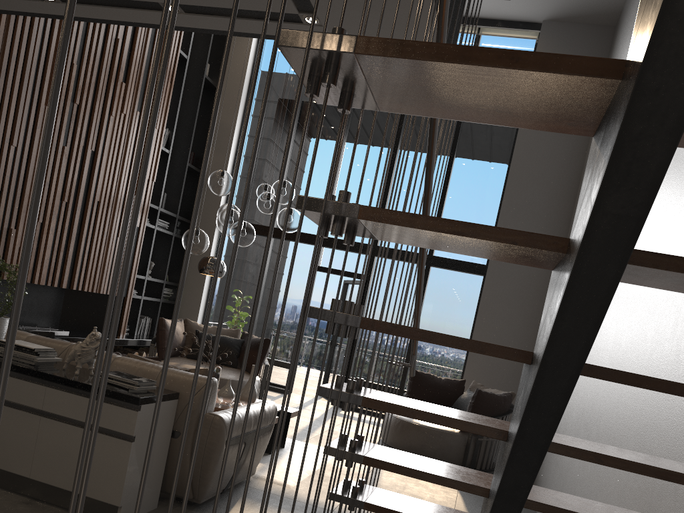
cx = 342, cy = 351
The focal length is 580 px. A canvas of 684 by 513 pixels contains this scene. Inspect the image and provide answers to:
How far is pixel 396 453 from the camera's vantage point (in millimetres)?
2073

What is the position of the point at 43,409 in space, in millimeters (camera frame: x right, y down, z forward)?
(-1622, 312, 3172)

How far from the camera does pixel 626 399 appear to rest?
299 centimetres

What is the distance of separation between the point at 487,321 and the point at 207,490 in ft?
18.9

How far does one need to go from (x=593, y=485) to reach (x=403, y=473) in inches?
73.3

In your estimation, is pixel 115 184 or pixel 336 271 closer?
pixel 115 184

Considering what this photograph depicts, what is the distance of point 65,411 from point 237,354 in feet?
14.6

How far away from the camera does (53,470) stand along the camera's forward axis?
3.16 metres

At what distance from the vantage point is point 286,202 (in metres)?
5.29

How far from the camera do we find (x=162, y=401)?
3246 millimetres

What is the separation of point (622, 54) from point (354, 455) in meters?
6.48

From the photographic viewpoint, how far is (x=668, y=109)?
2.42ft

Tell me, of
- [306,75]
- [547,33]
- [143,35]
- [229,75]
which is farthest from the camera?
[229,75]

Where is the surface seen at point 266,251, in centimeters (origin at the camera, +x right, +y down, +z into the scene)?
(-12, -16, 92)

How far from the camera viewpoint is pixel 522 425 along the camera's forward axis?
1289mm

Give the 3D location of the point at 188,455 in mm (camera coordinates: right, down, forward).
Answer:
(-904, 611, 3449)

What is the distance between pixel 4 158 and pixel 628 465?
6.07 m

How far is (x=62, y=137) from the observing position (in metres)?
6.22

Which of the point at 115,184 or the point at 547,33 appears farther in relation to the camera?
the point at 547,33

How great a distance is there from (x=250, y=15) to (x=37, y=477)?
104 inches

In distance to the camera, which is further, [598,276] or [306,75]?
[306,75]

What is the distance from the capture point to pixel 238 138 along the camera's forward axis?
30.9ft

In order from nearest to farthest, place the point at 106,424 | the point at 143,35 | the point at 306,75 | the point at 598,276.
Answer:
the point at 598,276
the point at 306,75
the point at 106,424
the point at 143,35
